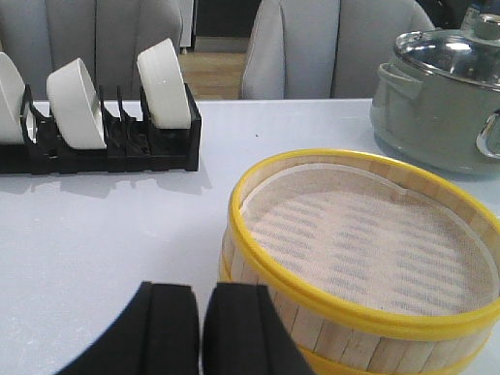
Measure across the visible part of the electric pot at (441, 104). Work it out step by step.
Physical size ~ 21.0 cm
Edge pixels: (440, 30), (440, 167)
Apparent size = 167 - 30 = 137 px
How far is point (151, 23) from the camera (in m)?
1.279
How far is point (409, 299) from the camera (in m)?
0.360
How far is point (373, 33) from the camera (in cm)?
101.1
